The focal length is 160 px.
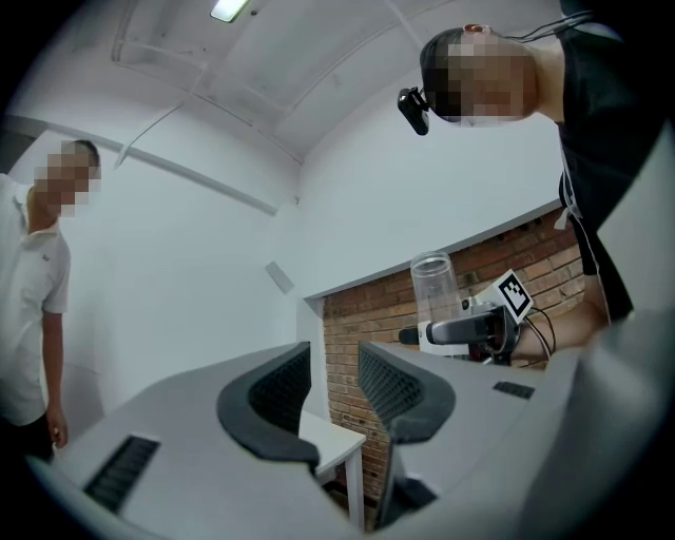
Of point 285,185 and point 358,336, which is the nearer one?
point 358,336

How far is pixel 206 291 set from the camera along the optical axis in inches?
28.72

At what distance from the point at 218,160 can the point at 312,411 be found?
6.113 feet

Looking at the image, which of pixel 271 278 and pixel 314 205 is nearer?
pixel 271 278

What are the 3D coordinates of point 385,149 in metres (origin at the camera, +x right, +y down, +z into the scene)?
(0.311, -0.768, 0.860)

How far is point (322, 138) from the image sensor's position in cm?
156.9

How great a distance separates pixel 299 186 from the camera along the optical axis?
59.95 inches

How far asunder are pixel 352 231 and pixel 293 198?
0.880 m

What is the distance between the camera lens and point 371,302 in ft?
2.737

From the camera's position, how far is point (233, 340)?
29.62 inches

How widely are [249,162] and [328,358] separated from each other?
166.9 centimetres

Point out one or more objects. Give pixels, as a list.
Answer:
- cup (434, 284)

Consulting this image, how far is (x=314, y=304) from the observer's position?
107.2 centimetres

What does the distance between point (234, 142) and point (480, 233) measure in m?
1.859

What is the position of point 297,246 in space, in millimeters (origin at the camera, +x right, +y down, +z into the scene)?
(-287, -162, 1138)

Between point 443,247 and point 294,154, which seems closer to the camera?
point 443,247

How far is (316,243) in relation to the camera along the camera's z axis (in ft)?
3.406

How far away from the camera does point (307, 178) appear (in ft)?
4.727
